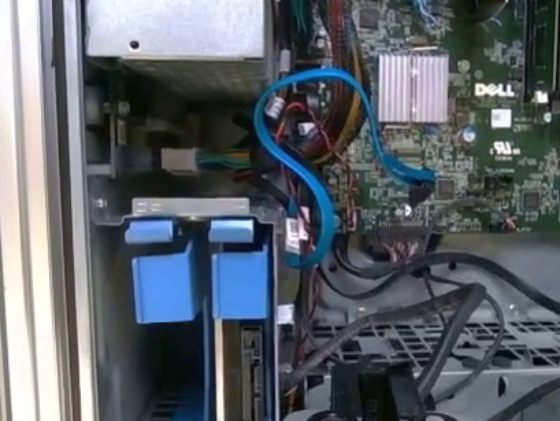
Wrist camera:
Is it the spot at pixel (185, 7) or the spot at pixel (147, 161) that's closer to the camera?
=> The spot at pixel (185, 7)
Is it the spot at pixel (245, 258) or the spot at pixel (366, 28) that's closer to the camera?
=> The spot at pixel (245, 258)
Is it the spot at pixel (173, 62) or the spot at pixel (388, 140) that's closer to the camera?
=> The spot at pixel (173, 62)
How far into the scene is the spot at pixel (69, 151), counting from the camera?
=> 19.7 centimeters
How far apart are the spot at pixel (147, 161) and the spot at pixel (388, 140) in real space, point to point?
=> 17.0 centimeters
